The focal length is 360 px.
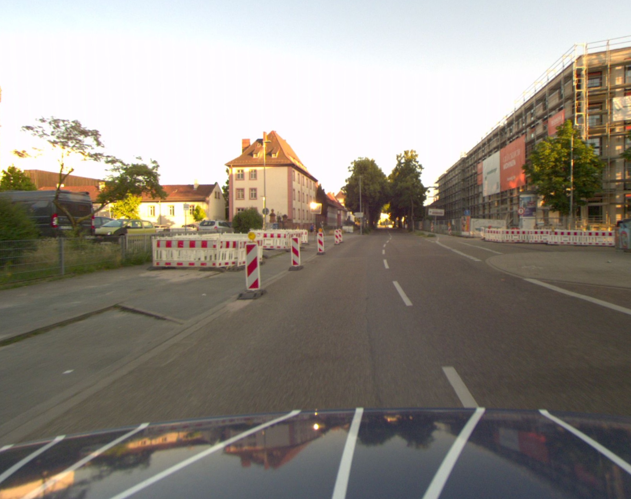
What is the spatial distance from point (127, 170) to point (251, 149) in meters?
50.0

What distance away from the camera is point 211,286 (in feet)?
34.2

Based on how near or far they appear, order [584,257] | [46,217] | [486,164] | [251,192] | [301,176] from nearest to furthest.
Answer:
[584,257], [46,217], [486,164], [251,192], [301,176]

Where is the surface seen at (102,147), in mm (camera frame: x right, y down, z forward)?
(-7259, -3580, 13368)

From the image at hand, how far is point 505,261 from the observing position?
1370 cm

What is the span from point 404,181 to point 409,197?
3.26 metres

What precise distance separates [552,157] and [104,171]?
28.2 meters

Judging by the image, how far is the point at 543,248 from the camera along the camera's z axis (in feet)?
68.1

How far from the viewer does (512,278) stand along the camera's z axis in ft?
31.0

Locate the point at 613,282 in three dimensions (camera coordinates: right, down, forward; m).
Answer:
(7.75, 0.86, 8.42)

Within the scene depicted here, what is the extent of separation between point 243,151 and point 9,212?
57.4 metres

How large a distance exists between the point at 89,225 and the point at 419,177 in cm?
6557

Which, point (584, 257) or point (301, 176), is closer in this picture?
point (584, 257)

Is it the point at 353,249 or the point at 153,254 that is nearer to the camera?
the point at 153,254

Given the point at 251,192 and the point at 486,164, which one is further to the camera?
the point at 251,192

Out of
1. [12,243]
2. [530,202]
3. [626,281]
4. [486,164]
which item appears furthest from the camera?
[486,164]

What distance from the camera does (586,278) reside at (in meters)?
9.10

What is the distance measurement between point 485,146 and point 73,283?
208 ft

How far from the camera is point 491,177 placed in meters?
52.1

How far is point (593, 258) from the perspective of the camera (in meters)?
14.4

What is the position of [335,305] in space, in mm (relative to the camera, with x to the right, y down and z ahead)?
(497, 1164, 7640)

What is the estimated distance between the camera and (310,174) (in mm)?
72812

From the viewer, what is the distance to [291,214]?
61.3m
